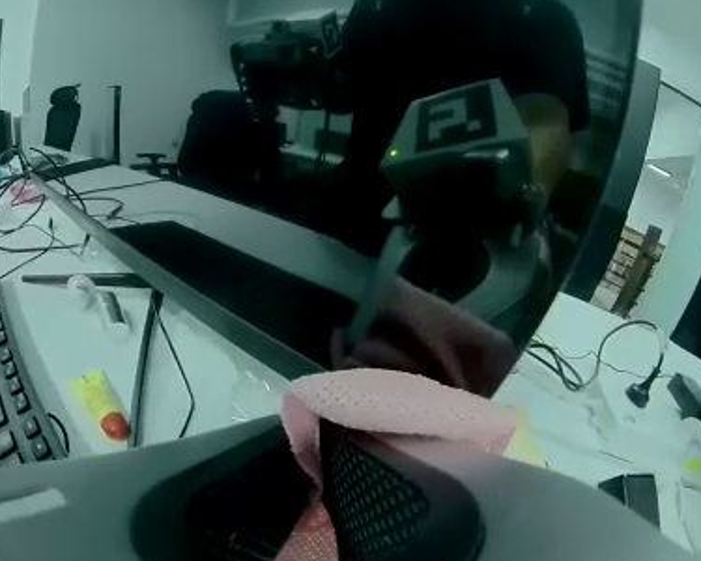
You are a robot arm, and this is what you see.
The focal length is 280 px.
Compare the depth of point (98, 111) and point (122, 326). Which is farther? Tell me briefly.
Point (98, 111), I'd say.
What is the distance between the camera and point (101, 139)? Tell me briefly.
About 2.06 m from the camera.
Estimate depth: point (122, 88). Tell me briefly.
Around 2.00 m.
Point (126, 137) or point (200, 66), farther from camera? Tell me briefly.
Farther: point (200, 66)
